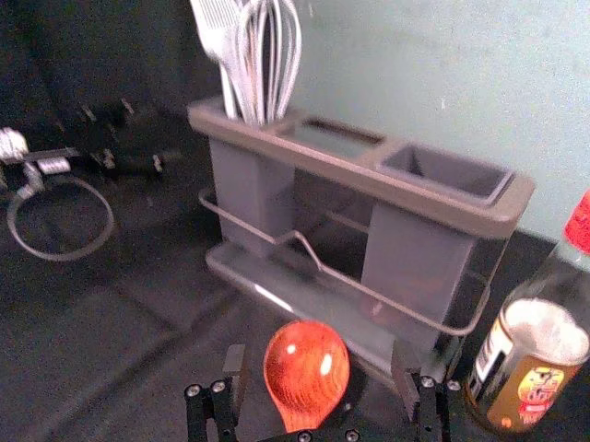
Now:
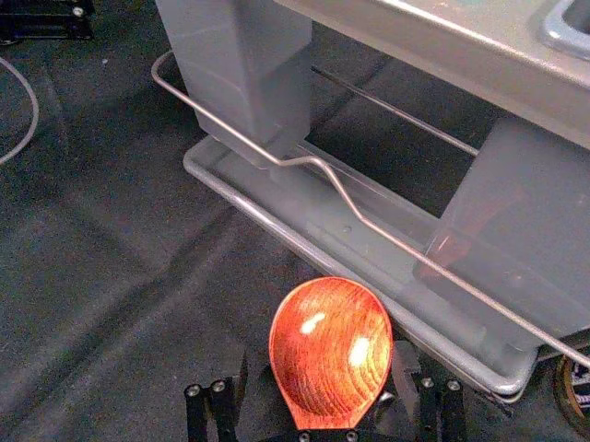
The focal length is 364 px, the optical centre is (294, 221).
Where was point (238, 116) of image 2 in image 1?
[249, 219]
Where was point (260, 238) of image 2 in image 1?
[258, 309]
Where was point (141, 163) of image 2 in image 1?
[174, 263]
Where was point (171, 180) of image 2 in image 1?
[196, 273]
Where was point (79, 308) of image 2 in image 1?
[123, 352]
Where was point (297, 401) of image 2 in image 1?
[283, 404]
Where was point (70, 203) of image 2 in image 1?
[122, 286]
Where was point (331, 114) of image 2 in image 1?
[308, 235]
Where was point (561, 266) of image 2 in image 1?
[415, 268]
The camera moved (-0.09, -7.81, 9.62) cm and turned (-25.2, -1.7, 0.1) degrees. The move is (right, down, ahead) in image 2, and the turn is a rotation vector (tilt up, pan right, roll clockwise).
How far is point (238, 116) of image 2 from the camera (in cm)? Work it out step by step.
Same point in image 1: (249, 219)
Lens distortion: small
With the camera's turn undone = (249, 219) rotated by (25.2, 1.7, -0.1) degrees = (256, 48)
Disparity in y = 48 - 116 = -68 px
Pixels from centre = 48 - 221 = -173 px
Depth = (focal length * move down - pixels from centre * move ahead) / disparity = (364 * (-7.81) - (-173) * 9.62) / (-68) = (-2842.84 - (-1664.26)) / (-68) = -1178.58 / (-68) = 17.3 cm
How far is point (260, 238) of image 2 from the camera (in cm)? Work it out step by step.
Same point in image 1: (258, 309)
Lens distortion: small
With the camera's turn undone = (258, 309) rotated by (25.2, 1.7, -0.1) degrees = (269, 146)
Disparity in y = 146 - 238 = -92 px
Pixels from centre = 146 - 221 = -75 px
Depth = (focal length * move down - pixels from centre * move ahead) / disparity = (364 * (-7.81) - (-75) * 9.62) / (-92) = (-2842.84 - (-721.5)) / (-92) = -2121.34 / (-92) = 23.1 cm
